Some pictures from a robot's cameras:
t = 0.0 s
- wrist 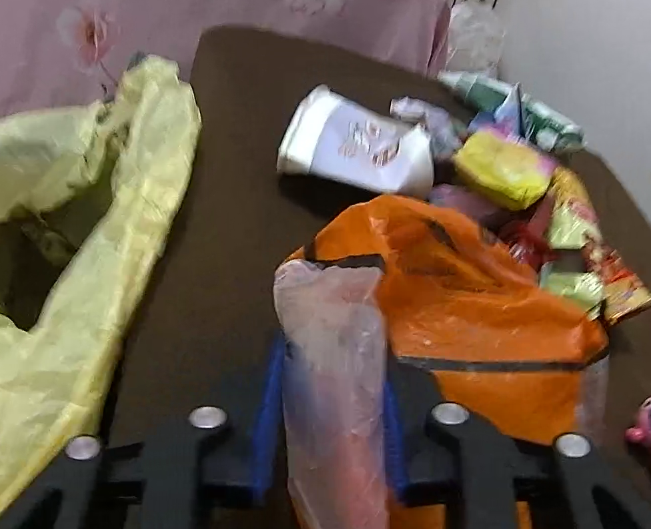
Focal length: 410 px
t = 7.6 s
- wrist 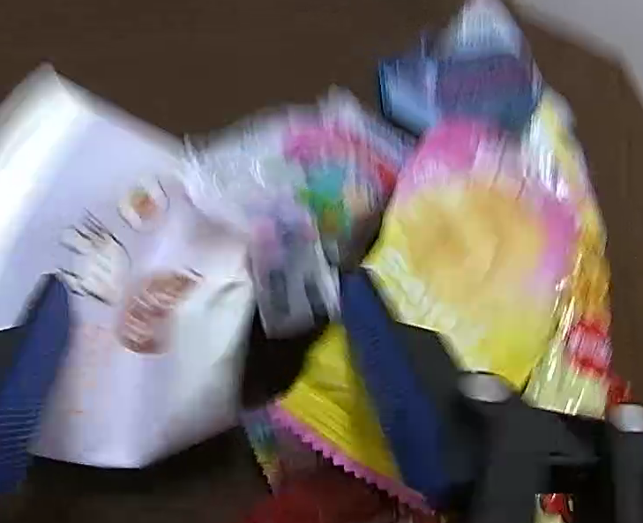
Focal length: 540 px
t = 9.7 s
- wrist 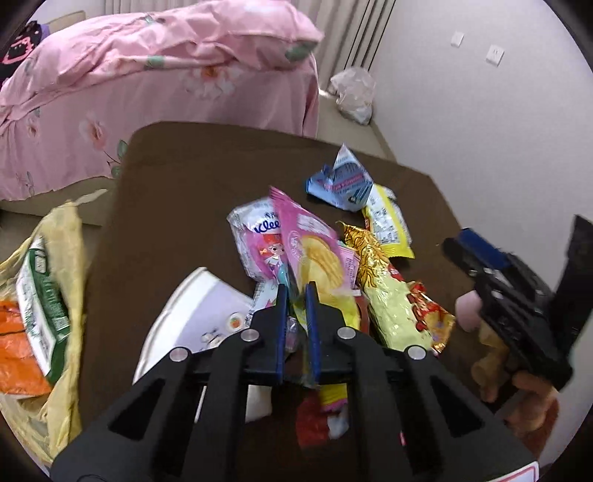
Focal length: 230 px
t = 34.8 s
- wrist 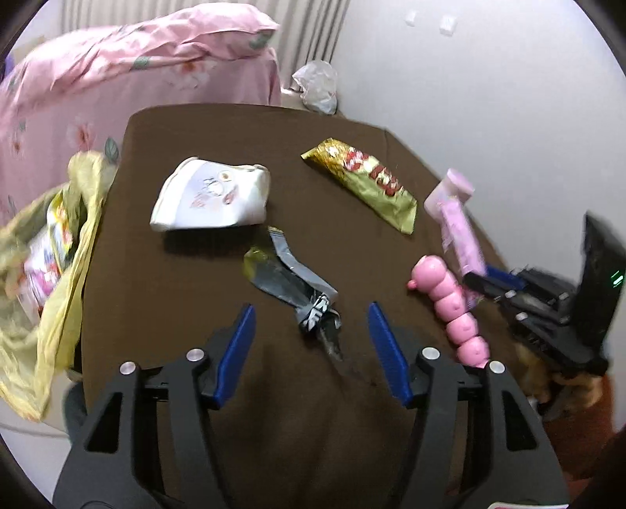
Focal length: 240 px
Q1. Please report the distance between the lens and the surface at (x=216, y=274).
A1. 16.0 centimetres

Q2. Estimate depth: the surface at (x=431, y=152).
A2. 92.3 centimetres

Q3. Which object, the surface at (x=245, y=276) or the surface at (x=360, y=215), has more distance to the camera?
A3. the surface at (x=360, y=215)

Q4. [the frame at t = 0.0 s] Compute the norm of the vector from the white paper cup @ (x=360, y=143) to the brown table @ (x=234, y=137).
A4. 7.5 centimetres

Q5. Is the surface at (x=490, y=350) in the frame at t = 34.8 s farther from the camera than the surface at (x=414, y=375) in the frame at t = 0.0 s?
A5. yes

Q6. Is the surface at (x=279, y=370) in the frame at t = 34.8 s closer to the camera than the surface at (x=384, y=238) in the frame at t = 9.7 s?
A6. yes

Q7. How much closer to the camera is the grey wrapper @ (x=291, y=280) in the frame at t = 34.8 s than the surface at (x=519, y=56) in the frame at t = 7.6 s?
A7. 4.2 centimetres

